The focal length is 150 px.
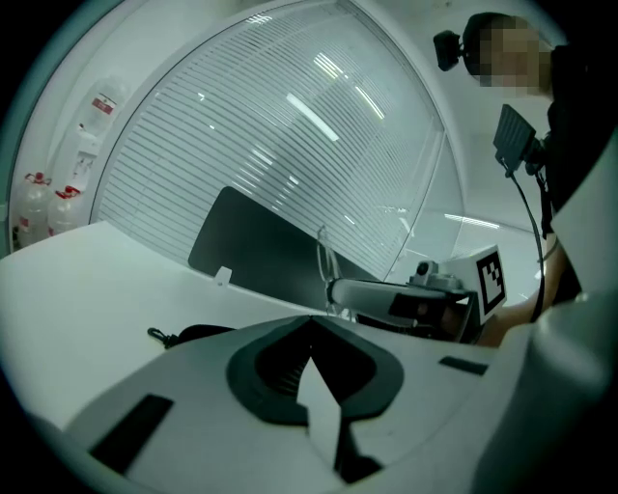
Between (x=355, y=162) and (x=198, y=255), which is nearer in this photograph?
(x=198, y=255)

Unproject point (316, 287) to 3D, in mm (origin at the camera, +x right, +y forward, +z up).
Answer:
(30, 504, -144)

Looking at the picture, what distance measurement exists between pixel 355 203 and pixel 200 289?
547 millimetres

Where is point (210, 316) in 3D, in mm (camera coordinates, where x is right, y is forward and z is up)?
(-192, 242, -141)

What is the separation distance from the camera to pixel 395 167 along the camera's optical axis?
21.93 inches

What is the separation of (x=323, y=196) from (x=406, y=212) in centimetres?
51.3

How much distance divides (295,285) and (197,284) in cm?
28.4

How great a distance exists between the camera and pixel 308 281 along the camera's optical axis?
1.579ft

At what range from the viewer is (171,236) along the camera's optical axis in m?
0.29

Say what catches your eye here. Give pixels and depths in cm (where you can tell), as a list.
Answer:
- case (194, 335): 15.8 cm
- raised glasses (327, 269)

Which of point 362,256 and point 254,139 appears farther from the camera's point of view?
point 362,256

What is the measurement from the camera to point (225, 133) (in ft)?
0.92

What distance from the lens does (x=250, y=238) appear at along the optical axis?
14.25 inches

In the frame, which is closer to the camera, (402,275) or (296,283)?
(296,283)

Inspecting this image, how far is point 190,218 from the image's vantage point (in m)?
0.30

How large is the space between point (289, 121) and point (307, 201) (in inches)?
9.53

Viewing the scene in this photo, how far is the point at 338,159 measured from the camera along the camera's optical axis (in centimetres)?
43.3

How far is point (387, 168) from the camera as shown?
0.54 meters
